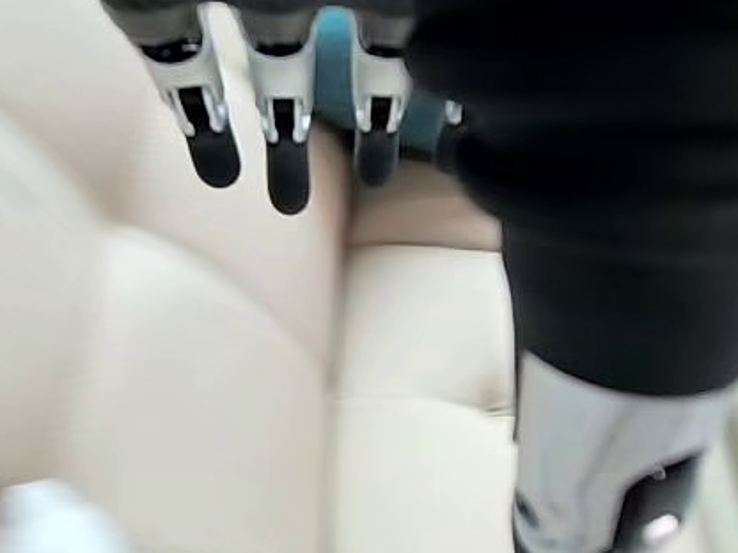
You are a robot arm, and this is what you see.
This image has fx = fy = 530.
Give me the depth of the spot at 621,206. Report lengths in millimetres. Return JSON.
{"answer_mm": 63}
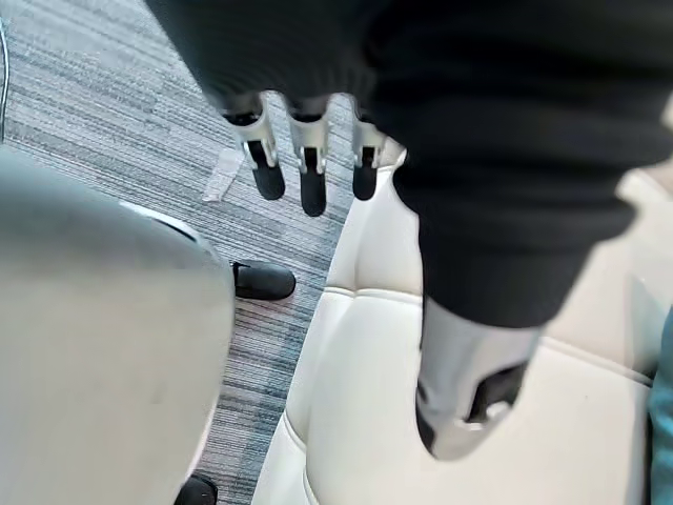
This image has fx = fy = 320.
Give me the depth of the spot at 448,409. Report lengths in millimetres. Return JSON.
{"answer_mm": 78}
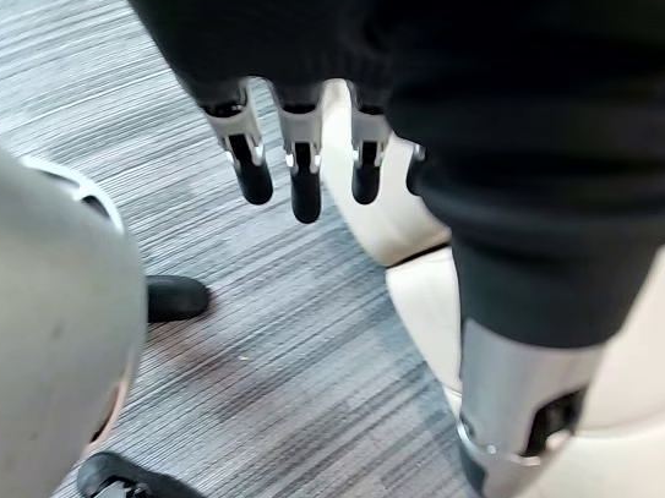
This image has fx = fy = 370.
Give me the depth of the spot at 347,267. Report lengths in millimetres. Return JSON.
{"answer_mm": 645}
